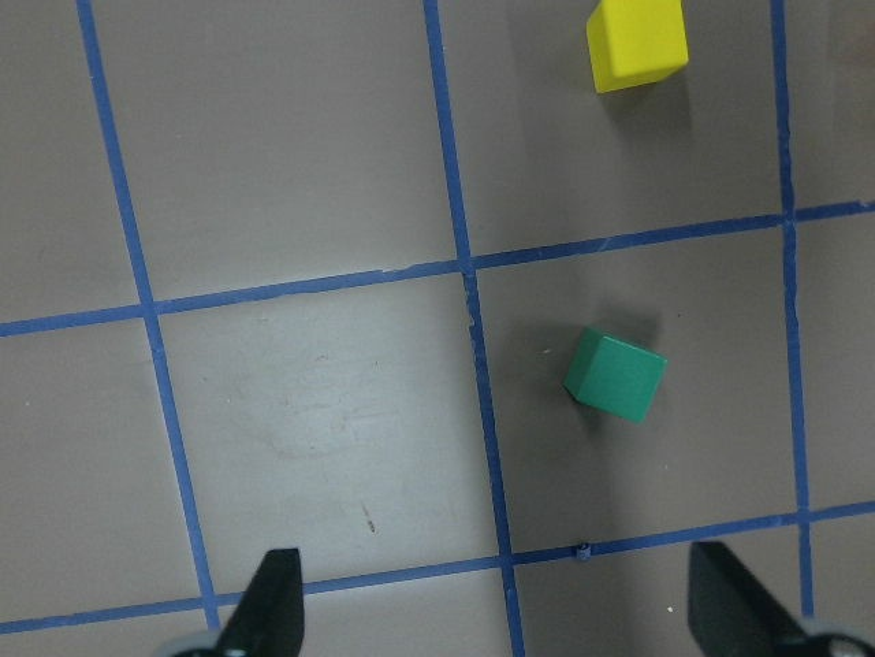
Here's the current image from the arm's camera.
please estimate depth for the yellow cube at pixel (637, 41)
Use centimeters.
40.8 cm

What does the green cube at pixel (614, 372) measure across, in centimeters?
6.7 cm

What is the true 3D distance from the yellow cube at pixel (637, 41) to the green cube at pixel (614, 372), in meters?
0.216 m

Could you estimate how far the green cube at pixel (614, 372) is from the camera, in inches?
17.4 in

